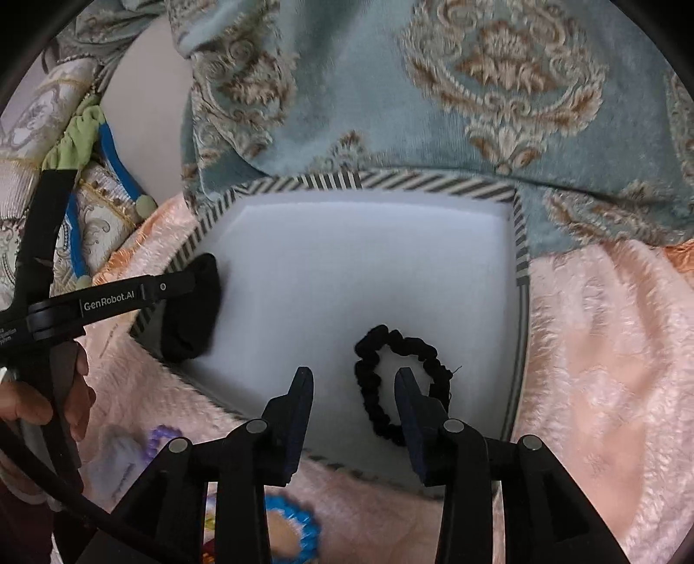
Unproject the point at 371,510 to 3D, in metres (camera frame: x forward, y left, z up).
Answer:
(0.118, -0.012, -0.113)

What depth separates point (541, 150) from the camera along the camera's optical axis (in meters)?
0.173

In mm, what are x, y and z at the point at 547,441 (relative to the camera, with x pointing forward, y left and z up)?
(100, -105, -70)

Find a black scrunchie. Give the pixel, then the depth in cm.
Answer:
(368, 379), 15.5 cm

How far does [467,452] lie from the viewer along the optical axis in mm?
63

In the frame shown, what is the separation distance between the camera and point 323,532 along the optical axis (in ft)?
0.374

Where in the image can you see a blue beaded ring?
(299,529)

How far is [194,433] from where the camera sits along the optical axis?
0.547 feet

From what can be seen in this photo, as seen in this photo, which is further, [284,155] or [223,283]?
[284,155]

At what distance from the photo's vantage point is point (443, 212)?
0.221 m

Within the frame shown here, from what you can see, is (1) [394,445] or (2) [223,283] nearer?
(1) [394,445]

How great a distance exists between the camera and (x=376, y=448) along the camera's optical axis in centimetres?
13.6

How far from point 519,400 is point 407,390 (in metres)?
0.056

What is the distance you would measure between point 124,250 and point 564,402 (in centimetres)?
67.7

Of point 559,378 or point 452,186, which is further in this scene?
point 452,186

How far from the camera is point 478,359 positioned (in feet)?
0.486

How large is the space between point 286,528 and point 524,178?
34.5cm

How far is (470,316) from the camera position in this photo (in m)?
0.165

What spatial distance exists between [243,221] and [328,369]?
23.4 cm
